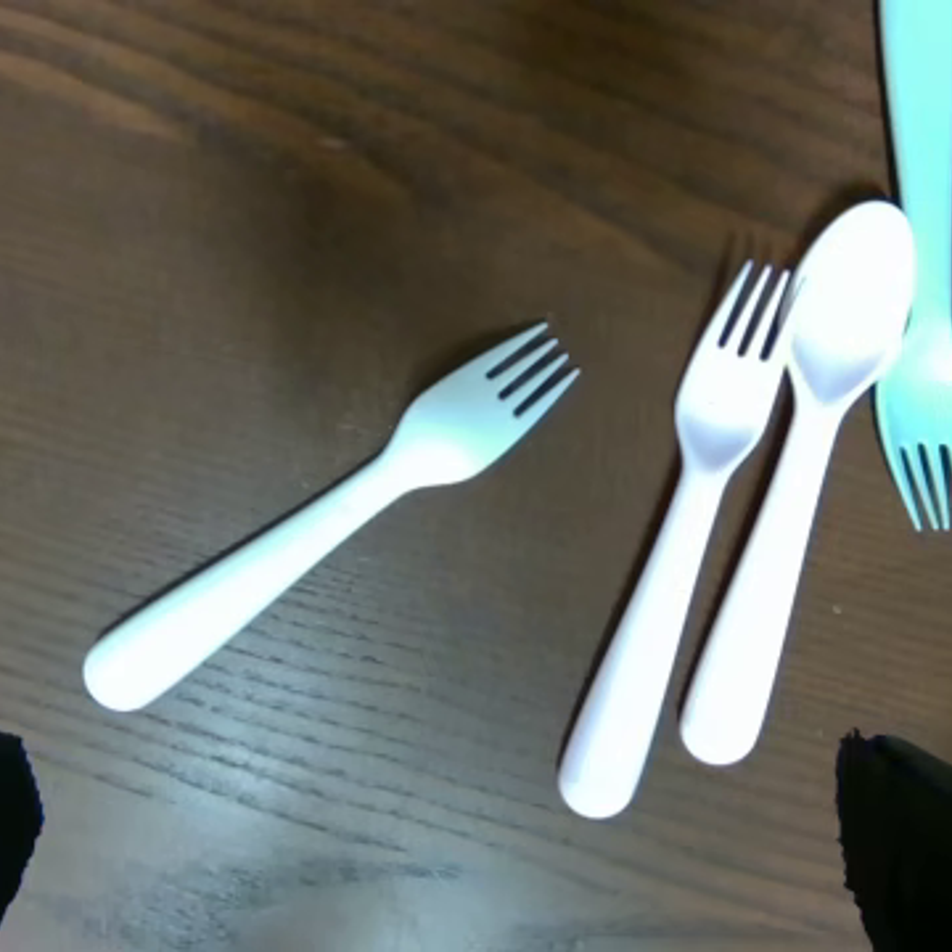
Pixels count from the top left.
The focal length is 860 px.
<question>To line the teal plastic fork at (916, 397) up vertically with the white plastic fork at (477, 411) in the picture, must the teal plastic fork at (916, 397) slide to the right? Return JSON.</question>
<answer>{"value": "no"}</answer>
<question>Which way, left or right, should the view swing so the shot moves off the teal plastic fork at (916, 397) and onto the white plastic fork at (477, 411)? Return JSON.</question>
<answer>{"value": "left"}</answer>
<question>Would turning the camera to the left make the spoon at (852, 281) drift toward the edge of the frame? Return JSON.</question>
<answer>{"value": "yes"}</answer>
